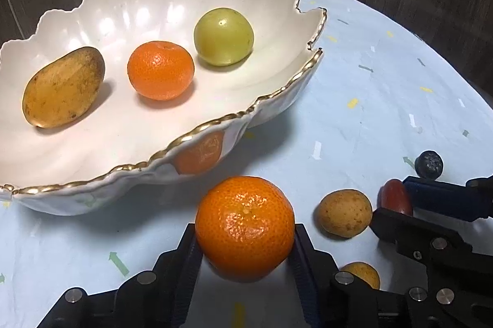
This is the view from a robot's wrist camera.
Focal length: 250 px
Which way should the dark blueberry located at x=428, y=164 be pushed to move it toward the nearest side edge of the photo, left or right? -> Right
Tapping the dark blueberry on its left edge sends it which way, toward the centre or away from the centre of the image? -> Away from the centre
